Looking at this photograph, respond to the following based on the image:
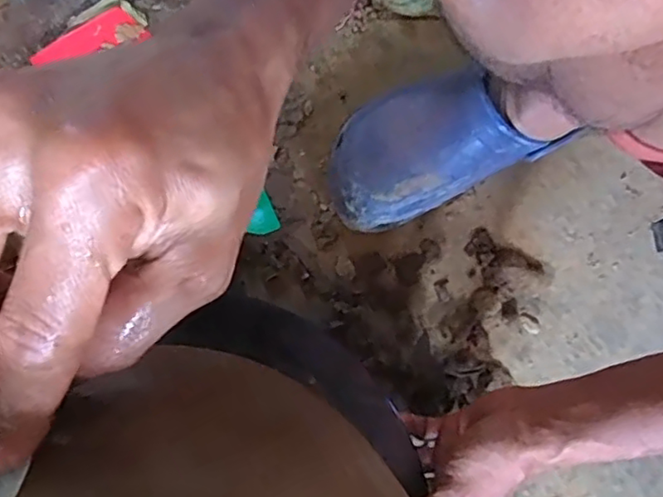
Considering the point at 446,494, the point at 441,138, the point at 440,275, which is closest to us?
the point at 446,494

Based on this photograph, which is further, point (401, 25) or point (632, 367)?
point (401, 25)

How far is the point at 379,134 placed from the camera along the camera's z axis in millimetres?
522

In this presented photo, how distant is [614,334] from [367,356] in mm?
220

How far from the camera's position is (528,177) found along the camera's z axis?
58.6cm

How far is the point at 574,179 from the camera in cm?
59.1

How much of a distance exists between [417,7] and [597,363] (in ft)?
1.196

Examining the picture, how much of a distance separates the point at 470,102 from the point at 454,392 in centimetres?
24.1

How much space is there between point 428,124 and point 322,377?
0.743ft

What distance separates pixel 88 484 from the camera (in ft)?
0.559

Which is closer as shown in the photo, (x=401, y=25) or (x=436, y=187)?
(x=436, y=187)

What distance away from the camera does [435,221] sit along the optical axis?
0.567 meters

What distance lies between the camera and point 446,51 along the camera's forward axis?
0.609m

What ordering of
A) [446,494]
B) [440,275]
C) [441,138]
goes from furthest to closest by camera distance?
[440,275], [441,138], [446,494]

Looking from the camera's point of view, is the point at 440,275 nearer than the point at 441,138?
No

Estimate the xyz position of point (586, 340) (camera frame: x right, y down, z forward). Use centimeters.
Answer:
(21.8, 8.1, 56.5)

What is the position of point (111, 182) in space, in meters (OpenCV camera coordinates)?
(-0.051, -0.015, 0.133)

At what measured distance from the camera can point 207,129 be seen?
0.531 feet

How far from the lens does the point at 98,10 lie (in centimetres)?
55.6

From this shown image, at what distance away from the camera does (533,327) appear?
0.559 meters

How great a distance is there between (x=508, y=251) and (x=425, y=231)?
0.244 ft

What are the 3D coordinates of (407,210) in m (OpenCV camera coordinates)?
(0.060, -0.032, 0.524)
